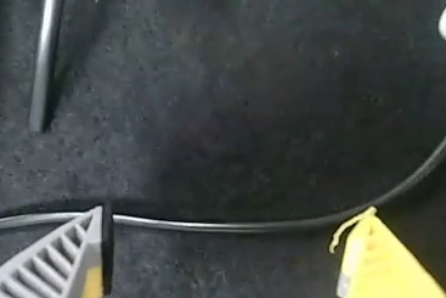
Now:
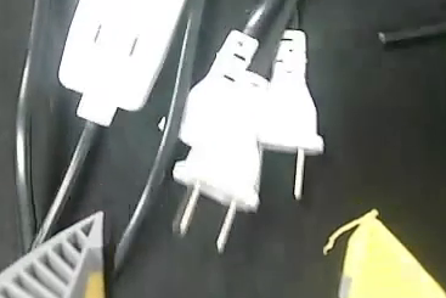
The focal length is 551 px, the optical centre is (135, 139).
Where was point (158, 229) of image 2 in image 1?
[103, 3]
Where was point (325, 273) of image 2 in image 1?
out of view
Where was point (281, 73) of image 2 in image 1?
out of view
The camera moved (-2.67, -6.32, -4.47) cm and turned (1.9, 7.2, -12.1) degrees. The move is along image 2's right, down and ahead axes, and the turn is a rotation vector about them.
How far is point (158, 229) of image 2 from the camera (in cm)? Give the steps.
Match in image 1: (103, 3)
Lens distortion: small
With the camera's turn undone = (103, 3) rotated by (-1.9, -7.2, 12.1) degrees = (61, 10)
Disparity in y = 10 − 229 = -219 px
Pixels from centre = 10 − 139 = -129 px
Depth = (focal length × move down − pixels from centre × move ahead) ÷ disparity = (551 × (-6.32) − (-129) × (-4.47)) ÷ (-219) = (-3482.32 − 576.63) ÷ (-219) = -4058.95 ÷ (-219) = 18.5 cm
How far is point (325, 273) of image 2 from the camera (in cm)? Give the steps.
Match in image 1: out of view, so can't triangulate
Estimated depth ≈ 18.1 cm
